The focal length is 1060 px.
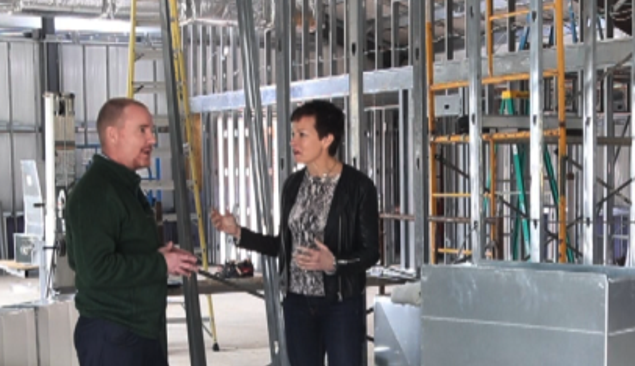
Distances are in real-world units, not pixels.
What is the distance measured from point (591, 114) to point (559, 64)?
25.0 inches

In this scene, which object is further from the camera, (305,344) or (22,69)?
(22,69)

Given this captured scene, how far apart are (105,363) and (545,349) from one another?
1.55 metres

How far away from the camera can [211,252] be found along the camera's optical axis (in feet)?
52.4

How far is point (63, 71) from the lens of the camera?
694 inches

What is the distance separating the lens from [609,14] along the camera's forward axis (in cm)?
962

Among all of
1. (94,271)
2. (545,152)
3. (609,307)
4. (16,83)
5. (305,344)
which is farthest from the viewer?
(16,83)

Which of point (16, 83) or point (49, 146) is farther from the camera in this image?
point (16, 83)

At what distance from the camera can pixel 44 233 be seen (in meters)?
9.76

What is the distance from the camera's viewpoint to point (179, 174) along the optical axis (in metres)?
5.19

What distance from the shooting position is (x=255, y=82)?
5.43 metres

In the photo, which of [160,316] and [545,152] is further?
[545,152]

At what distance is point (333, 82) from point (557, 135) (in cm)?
564

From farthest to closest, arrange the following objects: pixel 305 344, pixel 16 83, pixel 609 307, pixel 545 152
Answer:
pixel 16 83 > pixel 545 152 > pixel 305 344 > pixel 609 307

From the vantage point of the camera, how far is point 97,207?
11.4 ft

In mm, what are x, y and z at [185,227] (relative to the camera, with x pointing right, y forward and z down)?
(-651, 5181, 220)

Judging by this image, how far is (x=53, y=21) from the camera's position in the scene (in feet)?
56.9

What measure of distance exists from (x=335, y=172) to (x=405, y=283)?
1.88m

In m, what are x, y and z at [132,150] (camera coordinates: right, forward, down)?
(-0.63, 3.56, -0.11)

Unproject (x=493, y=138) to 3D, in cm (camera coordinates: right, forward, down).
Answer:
(112, 677, -28)

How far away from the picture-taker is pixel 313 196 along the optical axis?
4272mm

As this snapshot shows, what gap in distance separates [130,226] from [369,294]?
25.3 feet

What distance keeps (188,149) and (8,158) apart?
1080 centimetres
